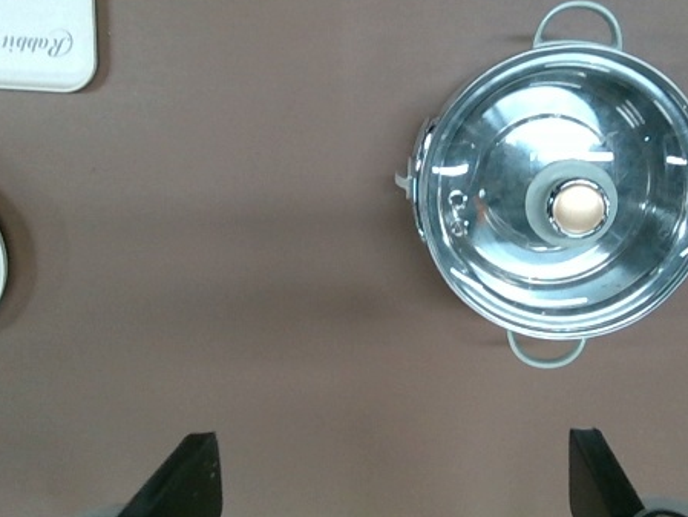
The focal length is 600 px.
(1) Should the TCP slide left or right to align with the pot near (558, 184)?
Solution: right
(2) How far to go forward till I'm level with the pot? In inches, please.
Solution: 11.0
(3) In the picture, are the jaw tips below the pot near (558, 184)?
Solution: yes
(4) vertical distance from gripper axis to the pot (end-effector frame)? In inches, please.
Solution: 2.2 up
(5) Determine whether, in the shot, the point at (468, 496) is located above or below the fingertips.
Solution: below
